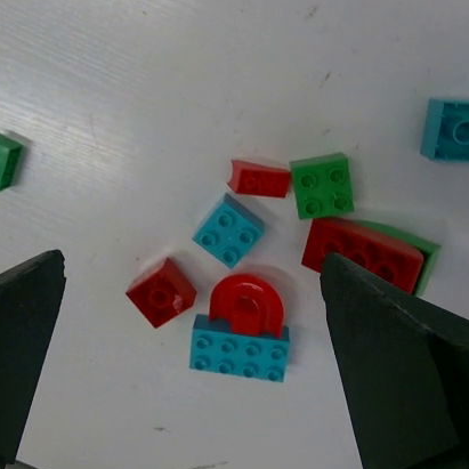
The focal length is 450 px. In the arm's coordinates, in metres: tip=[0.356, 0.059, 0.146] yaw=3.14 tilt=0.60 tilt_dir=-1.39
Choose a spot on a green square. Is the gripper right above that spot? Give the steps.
Green square: pixel (323, 186)
Spot straight below the gripper: (227, 176)
Gap right in the image: about 0.056 m
Gap up in the image: about -0.001 m
Image right, in the arm's axes = (cos(yaw), sin(yaw)) = (cos(3.14), sin(3.14)) = (-1.000, 0.002)
Image up, in the arm's axes = (-sin(yaw), cos(yaw)) = (-0.002, -1.000)
Move = gap right * image right + gap up * image up = 0.056 * (-1.000, 0.002) + (-0.001) * (-0.002, -1.000) = (-0.056, 0.001) m
Target = tip + move = (0.356, 0.059) + (-0.056, 0.001) = (0.300, 0.060) m
Distance to move = sqrt((-0.056)^2 + 0.001^2) = 0.056 m
Lined up (within 0.02 m)? 0.056 >= 0.02, so no
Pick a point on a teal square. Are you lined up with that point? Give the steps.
Teal square: pixel (228, 229)
Spot straight below the gripper: (227, 176)
Gap right in the image: about 0.002 m
Gap up in the image: about -0.029 m
Image right, in the arm's axes = (cos(yaw), sin(yaw)) = (cos(3.14), sin(3.14)) = (-1.000, 0.002)
Image up, in the arm's axes = (-sin(yaw), cos(yaw)) = (-0.002, -1.000)
Move = gap right * image right + gap up * image up = 0.002 * (-1.000, 0.002) + (-0.029) * (-0.002, -1.000) = (-0.002, 0.029) m
Target = tip + move = (0.356, 0.059) + (-0.002, 0.029) = (0.354, 0.088) m
Distance to move = sqrt((-0.002)^2 + 0.029^2) = 0.029 m
Lined up (within 0.02 m)? 0.029 >= 0.02, so no
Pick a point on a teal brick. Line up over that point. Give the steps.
Teal brick: pixel (240, 348)
Spot straight below the gripper: (227, 176)
Gap right in the image: about 0.011 m
Gap up in the image: about -0.111 m
Image right, in the arm's axes = (cos(yaw), sin(yaw)) = (cos(3.14), sin(3.14)) = (-1.000, 0.002)
Image up, in the arm's axes = (-sin(yaw), cos(yaw)) = (-0.002, -1.000)
Move = gap right * image right + gap up * image up = 0.011 * (-1.000, 0.002) + (-0.111) * (-0.002, -1.000) = (-0.011, 0.111) m
Target = tip + move = (0.356, 0.059) + (-0.011, 0.111) = (0.345, 0.170) m
Distance to move = sqrt((-0.011)^2 + 0.111^2) = 0.112 m
Lined up already (within 0.02 m)? 0.112 >= 0.02, so no
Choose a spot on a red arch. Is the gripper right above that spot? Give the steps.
Red arch: pixel (247, 302)
Spot straight below the gripper: (227, 176)
Gap right in the image: about 0.014 m
Gap up in the image: about -0.080 m
Image right, in the arm's axes = (cos(yaw), sin(yaw)) = (cos(3.14), sin(3.14)) = (-1.000, 0.002)
Image up, in the arm's axes = (-sin(yaw), cos(yaw)) = (-0.002, -1.000)
Move = gap right * image right + gap up * image up = 0.014 * (-1.000, 0.002) + (-0.080) * (-0.002, -1.000) = (-0.014, 0.080) m
Target = tip + move = (0.356, 0.059) + (-0.014, 0.080) = (0.342, 0.139) m
Distance to move = sqrt((-0.014)^2 + 0.080^2) = 0.081 m
Lined up (within 0.02 m)? 0.081 >= 0.02, so no
